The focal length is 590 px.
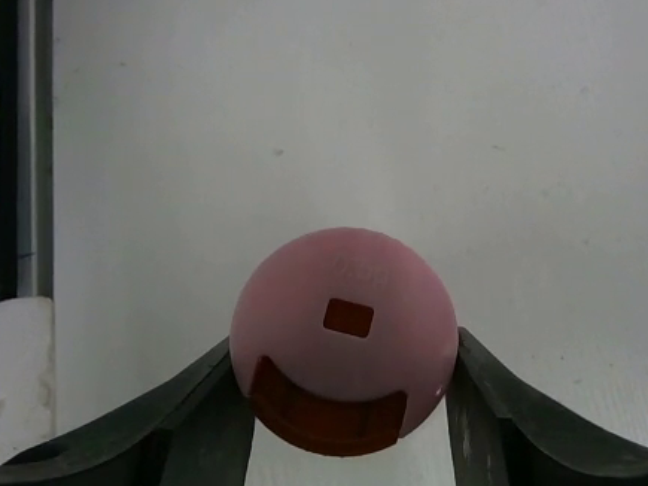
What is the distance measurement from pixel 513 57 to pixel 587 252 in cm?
9.5

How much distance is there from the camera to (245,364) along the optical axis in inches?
4.69

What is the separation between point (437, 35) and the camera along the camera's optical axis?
27.3 centimetres

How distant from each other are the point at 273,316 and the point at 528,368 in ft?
0.468

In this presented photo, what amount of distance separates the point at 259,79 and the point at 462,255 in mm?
130

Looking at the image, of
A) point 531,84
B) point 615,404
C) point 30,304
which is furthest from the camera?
point 30,304

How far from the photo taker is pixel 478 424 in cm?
10.5

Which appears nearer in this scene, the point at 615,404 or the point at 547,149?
the point at 615,404

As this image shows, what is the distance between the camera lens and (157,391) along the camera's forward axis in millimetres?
104

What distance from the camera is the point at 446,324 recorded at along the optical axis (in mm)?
116

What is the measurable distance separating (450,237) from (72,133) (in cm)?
19.6

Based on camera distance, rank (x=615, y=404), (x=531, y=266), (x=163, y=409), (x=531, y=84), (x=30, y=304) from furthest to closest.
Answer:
1. (x=30, y=304)
2. (x=531, y=84)
3. (x=531, y=266)
4. (x=615, y=404)
5. (x=163, y=409)

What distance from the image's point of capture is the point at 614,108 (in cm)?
24.4

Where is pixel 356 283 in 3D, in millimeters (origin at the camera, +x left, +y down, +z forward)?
(-7, 8, 116)

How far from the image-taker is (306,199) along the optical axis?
0.874 ft

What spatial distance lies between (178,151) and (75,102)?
6.7 centimetres

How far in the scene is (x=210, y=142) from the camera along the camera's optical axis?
286 millimetres

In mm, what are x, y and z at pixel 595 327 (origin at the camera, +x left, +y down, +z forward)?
(-106, 33, 221)

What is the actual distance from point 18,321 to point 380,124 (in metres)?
0.191

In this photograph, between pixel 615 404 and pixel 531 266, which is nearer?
pixel 615 404

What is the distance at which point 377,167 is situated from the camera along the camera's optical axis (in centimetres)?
26.2

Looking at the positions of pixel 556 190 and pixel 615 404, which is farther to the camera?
pixel 556 190

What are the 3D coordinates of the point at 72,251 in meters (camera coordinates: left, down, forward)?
(0.118, 0.004, 0.288)
